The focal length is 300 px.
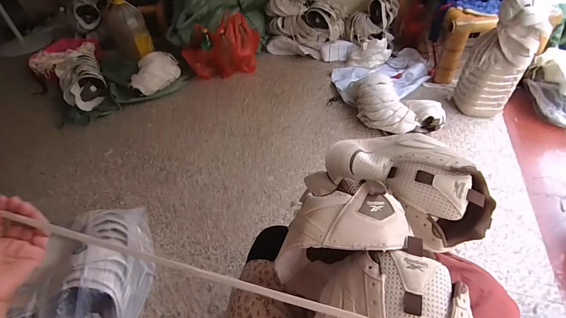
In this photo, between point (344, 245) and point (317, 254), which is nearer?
point (344, 245)

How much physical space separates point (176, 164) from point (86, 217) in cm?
42.1

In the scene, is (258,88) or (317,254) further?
(258,88)

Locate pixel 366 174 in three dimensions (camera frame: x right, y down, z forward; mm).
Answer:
(110, 20, 402)

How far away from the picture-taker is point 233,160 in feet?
3.964

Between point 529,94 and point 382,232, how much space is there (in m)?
1.455

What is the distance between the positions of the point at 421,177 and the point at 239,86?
1366mm

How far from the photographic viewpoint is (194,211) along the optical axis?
3.405 ft

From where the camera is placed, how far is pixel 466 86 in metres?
1.297

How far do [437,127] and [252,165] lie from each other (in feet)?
2.418

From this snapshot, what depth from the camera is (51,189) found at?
3.548 feet

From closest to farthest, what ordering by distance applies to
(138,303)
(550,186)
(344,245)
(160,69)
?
(344,245) → (138,303) → (550,186) → (160,69)

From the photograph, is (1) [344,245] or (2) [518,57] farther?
(2) [518,57]

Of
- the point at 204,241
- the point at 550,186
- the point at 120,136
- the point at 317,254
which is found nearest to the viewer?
the point at 317,254

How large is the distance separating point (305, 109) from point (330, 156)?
1.041 metres

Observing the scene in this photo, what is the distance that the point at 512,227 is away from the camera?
96.1cm

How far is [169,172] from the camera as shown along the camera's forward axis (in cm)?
116.0

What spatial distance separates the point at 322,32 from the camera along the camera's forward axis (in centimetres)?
181.8

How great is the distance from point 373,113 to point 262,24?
100.7cm

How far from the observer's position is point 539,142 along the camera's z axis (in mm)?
1233

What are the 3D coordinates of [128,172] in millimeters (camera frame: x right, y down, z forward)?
(-595, 54, 1163)

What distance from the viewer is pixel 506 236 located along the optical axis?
36.83 inches

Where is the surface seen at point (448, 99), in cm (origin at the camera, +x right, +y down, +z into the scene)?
(76.3, -27.7, 141.2)
